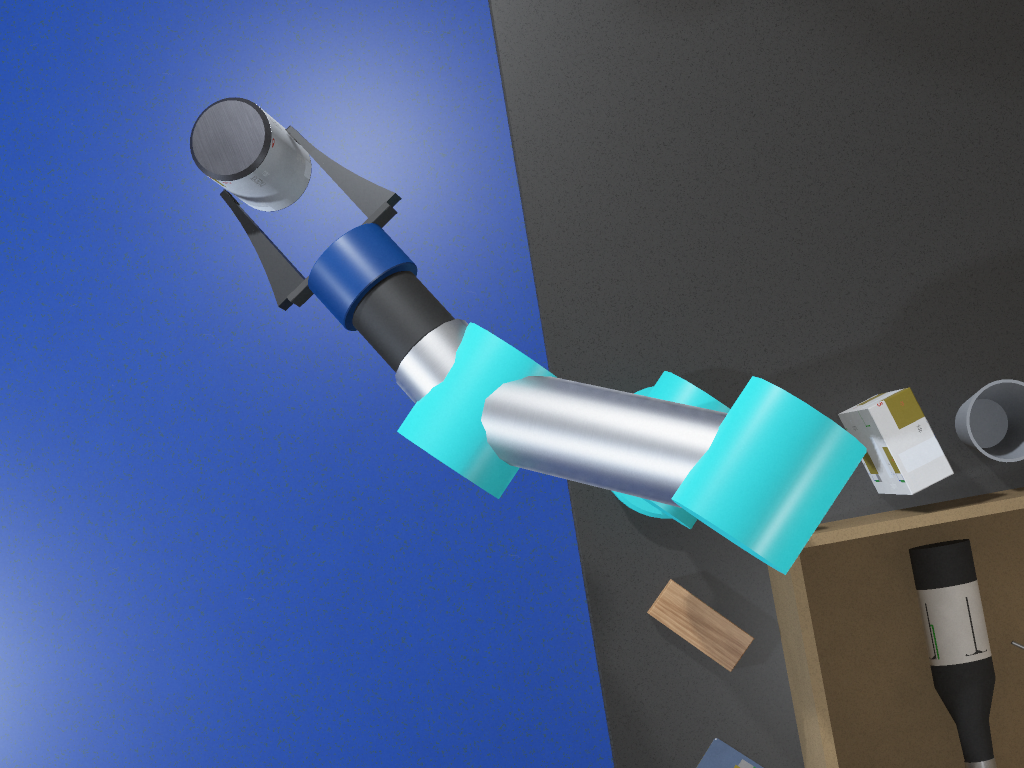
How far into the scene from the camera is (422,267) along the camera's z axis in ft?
9.877

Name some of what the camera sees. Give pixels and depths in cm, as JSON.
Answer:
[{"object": "can", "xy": [250, 154], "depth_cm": 174.4}, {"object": "box", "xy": [897, 443], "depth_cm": 189.8}]

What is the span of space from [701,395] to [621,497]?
0.210 meters

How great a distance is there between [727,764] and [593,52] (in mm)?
729

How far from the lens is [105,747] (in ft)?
9.771

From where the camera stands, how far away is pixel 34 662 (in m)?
2.984

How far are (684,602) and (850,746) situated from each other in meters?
0.221

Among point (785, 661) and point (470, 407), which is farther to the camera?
point (785, 661)

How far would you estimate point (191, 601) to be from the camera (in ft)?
9.803

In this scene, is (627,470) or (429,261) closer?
(627,470)

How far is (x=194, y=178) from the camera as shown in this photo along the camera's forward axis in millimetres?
3016

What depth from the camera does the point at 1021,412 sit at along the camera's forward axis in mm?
2028

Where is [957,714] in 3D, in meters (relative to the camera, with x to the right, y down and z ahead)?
(0.436, 0.323, 2.014)

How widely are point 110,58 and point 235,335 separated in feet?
1.469

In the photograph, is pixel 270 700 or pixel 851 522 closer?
pixel 851 522

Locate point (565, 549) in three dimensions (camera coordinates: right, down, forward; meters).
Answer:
(0.078, 0.240, 2.993)

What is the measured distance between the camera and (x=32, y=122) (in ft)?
9.905

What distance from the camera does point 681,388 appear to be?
1.872 metres
